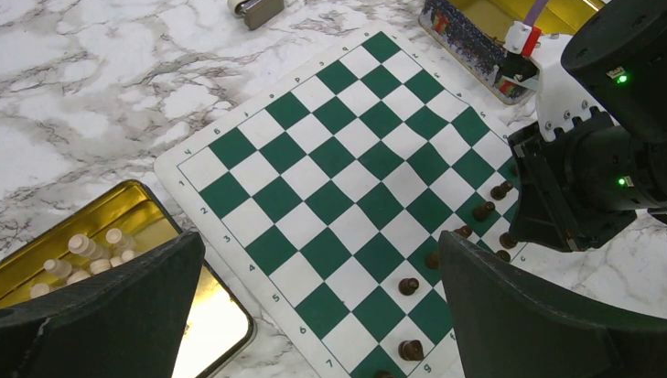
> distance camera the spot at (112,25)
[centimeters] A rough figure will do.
47 centimeters
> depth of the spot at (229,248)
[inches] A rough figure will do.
15 inches
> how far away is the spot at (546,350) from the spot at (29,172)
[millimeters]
464 millimeters
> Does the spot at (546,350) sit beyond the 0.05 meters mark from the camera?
yes
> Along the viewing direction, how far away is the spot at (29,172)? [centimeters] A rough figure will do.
39 centimeters
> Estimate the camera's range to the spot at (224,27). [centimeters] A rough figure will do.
48 centimeters
